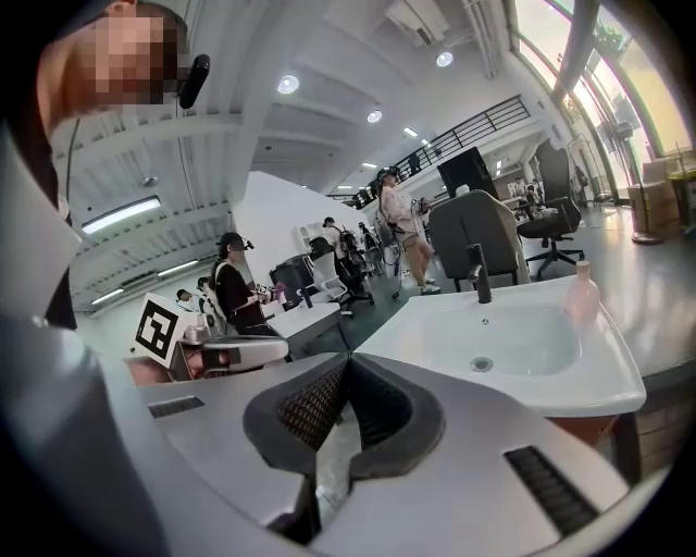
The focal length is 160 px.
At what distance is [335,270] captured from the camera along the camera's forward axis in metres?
2.093

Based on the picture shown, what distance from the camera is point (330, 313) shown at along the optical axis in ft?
3.379

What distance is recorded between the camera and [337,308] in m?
1.073

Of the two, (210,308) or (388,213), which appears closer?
(210,308)

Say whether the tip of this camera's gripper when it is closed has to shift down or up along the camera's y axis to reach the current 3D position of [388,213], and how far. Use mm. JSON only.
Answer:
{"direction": "up", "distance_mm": 672}

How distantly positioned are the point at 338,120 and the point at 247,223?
599.5cm

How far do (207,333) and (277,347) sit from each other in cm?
10.1

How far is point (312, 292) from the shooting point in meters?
2.306

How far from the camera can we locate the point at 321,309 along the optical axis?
115.6cm

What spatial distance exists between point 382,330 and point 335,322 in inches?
22.32

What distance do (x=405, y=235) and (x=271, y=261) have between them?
2596 mm

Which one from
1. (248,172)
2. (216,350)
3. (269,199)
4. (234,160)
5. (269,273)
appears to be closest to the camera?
(216,350)

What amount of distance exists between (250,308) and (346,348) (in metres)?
0.763

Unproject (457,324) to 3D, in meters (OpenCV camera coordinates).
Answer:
(0.295, 0.145, 0.392)

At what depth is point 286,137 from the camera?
5.069 meters

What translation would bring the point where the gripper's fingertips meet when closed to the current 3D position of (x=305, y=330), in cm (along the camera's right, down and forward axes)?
(-25.7, 29.0, 80.8)

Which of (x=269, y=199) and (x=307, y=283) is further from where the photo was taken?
(x=269, y=199)

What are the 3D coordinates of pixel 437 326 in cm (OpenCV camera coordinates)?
(25.4, 15.9, 42.7)

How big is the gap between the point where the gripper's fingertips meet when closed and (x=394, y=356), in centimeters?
34.4

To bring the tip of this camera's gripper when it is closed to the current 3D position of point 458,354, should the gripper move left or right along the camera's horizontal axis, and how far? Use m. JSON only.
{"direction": "right", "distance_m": 0.244}

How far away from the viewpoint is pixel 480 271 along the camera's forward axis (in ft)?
1.298

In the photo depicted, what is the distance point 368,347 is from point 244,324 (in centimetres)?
96.4

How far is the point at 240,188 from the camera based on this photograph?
2153mm

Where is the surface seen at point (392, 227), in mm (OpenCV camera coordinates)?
(456, -477, 1707)

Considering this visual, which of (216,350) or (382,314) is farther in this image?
(382,314)

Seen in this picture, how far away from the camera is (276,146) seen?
207.48 inches

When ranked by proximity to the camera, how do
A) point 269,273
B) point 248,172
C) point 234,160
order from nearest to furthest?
1. point 234,160
2. point 248,172
3. point 269,273
